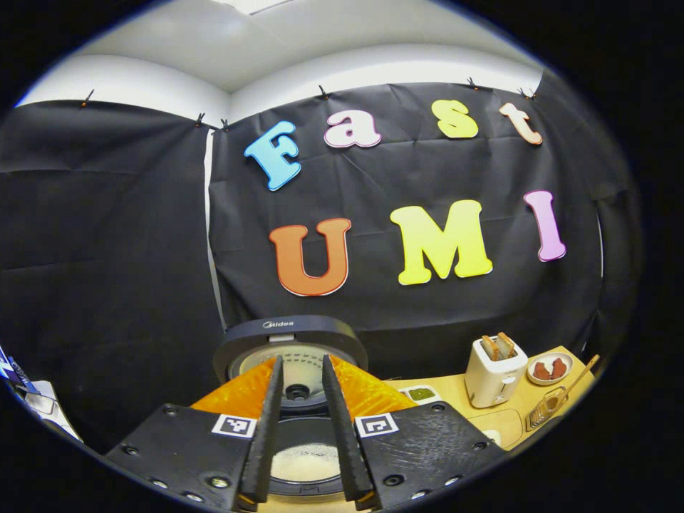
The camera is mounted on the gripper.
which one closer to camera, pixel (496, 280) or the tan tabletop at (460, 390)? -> the tan tabletop at (460, 390)
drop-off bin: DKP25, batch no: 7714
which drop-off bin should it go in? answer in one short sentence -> it should go in drop-off bin DKP25.
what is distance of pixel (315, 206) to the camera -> 32.1 in
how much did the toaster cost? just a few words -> can't tell from the photo
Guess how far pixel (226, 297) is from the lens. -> 34.7 in
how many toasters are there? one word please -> one
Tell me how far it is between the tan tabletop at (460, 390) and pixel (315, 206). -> 32.4 in
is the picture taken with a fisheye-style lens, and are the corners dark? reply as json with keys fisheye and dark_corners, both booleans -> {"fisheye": true, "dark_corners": true}
